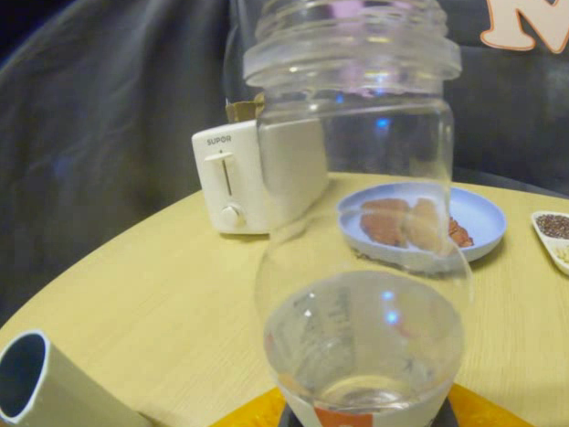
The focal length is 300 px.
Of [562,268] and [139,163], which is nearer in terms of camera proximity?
[562,268]

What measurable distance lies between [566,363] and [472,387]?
0.081 metres

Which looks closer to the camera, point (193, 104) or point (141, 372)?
point (141, 372)

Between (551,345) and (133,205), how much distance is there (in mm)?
938

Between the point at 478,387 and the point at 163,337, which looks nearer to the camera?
the point at 478,387

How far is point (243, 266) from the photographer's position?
352 mm

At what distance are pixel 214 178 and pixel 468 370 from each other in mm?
374

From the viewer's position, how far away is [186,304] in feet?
0.979

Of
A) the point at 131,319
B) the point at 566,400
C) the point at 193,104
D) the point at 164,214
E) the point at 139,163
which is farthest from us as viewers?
the point at 193,104

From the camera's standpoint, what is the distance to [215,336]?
0.241m

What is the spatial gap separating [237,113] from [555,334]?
48.4cm

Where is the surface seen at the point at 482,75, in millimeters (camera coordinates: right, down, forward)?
(385, -380, 489)

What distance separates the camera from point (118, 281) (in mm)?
396

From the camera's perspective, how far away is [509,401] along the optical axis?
106mm

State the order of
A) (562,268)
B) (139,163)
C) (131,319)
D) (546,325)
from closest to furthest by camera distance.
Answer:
1. (546,325)
2. (562,268)
3. (131,319)
4. (139,163)

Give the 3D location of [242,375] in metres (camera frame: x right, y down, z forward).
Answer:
(-0.039, 0.131, 0.190)

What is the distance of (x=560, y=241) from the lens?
22.7cm

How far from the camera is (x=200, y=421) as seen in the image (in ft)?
0.506

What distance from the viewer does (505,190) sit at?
1.422 ft

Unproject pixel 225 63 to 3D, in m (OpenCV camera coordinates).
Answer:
(-0.262, -0.632, 0.958)

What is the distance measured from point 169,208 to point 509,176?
0.807 meters

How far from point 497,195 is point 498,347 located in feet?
1.229

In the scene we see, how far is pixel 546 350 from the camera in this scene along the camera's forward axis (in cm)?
12.9
